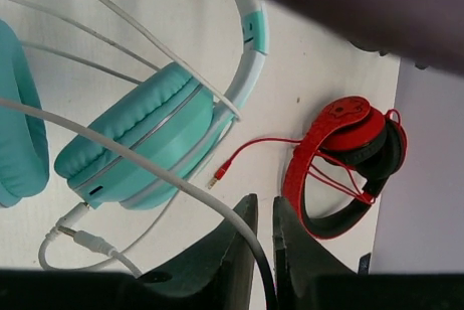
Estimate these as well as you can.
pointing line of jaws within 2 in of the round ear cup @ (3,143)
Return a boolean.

false

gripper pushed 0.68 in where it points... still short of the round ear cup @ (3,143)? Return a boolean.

true

